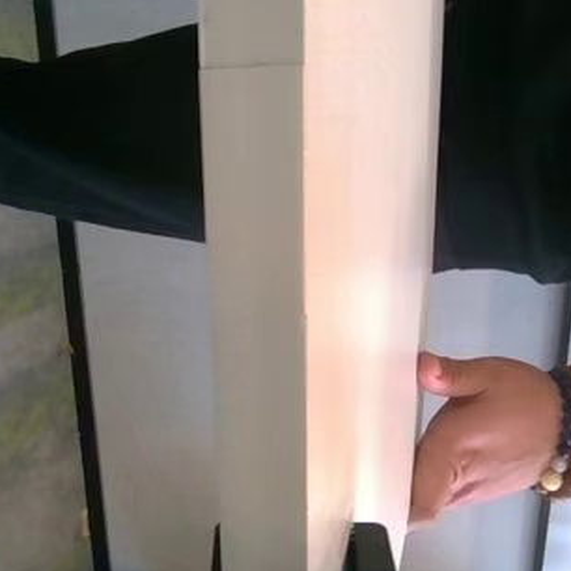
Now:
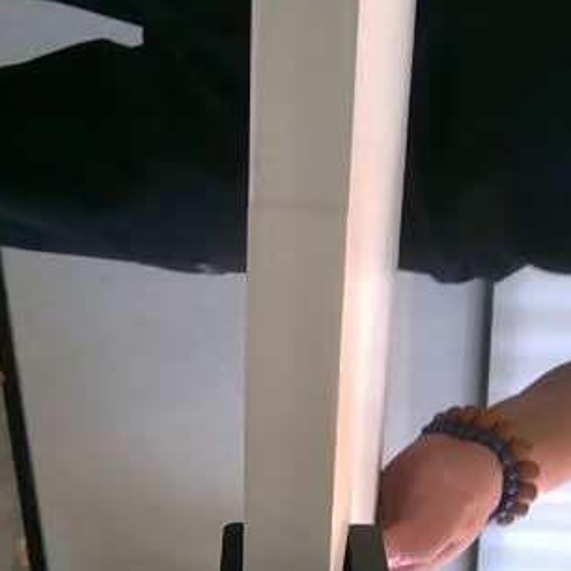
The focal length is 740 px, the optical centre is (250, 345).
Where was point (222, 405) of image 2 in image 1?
hidden
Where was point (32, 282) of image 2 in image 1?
[104, 257]
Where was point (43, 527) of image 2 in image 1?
[105, 499]
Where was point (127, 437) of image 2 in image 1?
[192, 414]
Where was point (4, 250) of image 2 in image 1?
[78, 225]
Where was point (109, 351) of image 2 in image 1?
[177, 328]
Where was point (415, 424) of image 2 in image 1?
hidden
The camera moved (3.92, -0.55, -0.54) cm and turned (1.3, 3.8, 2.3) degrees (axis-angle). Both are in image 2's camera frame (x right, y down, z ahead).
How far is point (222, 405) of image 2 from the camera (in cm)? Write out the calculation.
In image 1: hidden, so can't triangulate
Depth by eye: about 149.3 cm
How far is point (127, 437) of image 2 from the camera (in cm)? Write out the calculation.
In image 1: (192, 414)
Lens distortion: small
Corrected for the turn = (192, 414) rotated by (-1.3, -3.8, -2.3) degrees = (145, 435)
Parallax in x = 145 - 127 = 18 px
Pixels from centre = 145 - 250 = -105 px
Depth = (focal length * move right - pixels from centre * move ahead) / parallax = (740 * 3.92 - (-105) * (-0.54)) / 18 = (2900.8 - 56.7) / 18 = 2844.1 / 18 = 158.0 cm
